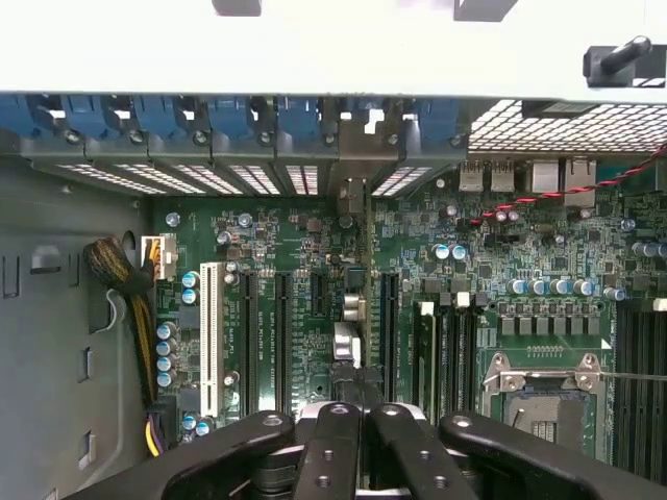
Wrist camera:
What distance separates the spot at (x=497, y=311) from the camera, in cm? Approximately 25 cm.
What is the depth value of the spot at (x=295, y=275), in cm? Approximately 24 cm.
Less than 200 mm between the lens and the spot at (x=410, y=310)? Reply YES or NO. NO.
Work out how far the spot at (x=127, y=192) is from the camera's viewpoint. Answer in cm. Approximately 21 cm.
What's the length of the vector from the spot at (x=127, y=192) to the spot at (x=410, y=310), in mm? Approximately 169 mm.
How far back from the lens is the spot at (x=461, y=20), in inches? Approximately 4 in.
